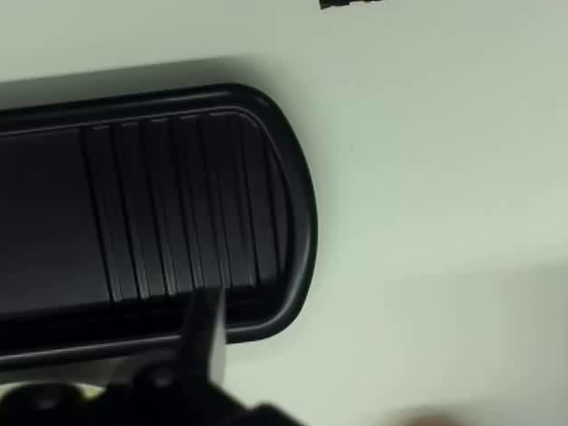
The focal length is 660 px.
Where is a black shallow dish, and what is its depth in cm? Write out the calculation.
Position in the image: (61, 212)
Endpoints: (77, 103), (106, 355)
Span in pixels = sqrt((106 - 77)^2 + (355 - 103)^2) = 254 px
Actual span ≈ 15.1 cm
Distance = focal length * actual span / span in pixels = 660 * 15.1 / 254 = 39.2 cm
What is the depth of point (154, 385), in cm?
11.3
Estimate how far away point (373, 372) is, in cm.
44.0
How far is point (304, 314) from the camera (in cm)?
42.9
